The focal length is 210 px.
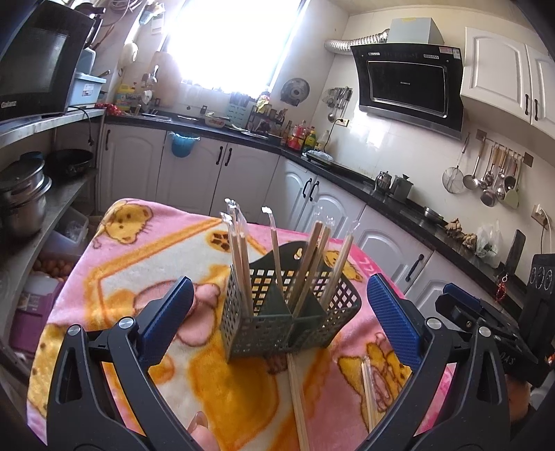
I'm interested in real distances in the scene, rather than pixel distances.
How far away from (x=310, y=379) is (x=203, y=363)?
152mm

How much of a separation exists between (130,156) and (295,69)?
1.685 metres

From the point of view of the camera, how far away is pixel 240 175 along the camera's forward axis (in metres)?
1.464

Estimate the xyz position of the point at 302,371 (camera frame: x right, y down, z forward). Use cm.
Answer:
(3.7, 22.0, 25.7)

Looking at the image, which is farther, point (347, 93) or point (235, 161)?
point (347, 93)

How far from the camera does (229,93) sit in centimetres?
160.8

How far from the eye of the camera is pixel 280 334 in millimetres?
242

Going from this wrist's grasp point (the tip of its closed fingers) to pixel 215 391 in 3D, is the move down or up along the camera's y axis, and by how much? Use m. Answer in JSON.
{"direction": "down", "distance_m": 0.174}

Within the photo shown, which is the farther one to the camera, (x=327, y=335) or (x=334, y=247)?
(x=334, y=247)

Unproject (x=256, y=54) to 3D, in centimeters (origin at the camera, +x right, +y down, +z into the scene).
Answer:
(-19.2, -158.2, 156.9)

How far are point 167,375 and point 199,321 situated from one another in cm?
10.7

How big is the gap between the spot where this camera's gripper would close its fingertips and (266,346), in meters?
0.178

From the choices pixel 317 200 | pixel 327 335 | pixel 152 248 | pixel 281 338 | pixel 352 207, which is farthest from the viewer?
pixel 317 200

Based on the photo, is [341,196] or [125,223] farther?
[341,196]

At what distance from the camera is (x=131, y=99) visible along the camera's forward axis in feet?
3.639

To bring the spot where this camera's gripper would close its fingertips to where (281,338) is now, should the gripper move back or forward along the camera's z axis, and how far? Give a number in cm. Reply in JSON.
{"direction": "forward", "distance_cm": 11.9}

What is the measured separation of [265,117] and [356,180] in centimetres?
103.9

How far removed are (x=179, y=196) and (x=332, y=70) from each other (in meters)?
1.984

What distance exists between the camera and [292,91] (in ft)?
5.909

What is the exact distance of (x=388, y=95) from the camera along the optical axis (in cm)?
120.0

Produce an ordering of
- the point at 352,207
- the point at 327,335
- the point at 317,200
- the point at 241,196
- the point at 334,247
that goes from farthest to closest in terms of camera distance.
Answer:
the point at 241,196, the point at 317,200, the point at 352,207, the point at 334,247, the point at 327,335

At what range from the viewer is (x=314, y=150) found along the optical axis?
5.687 feet

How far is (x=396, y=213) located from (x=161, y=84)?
1.826m

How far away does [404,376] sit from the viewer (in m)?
0.267

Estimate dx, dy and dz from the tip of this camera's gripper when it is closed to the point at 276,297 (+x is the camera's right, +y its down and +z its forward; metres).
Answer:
(0.000, 0.064, 0.135)

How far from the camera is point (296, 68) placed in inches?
67.47

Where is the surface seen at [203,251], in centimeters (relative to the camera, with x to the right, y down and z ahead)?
(-16.0, 6.6, 44.2)
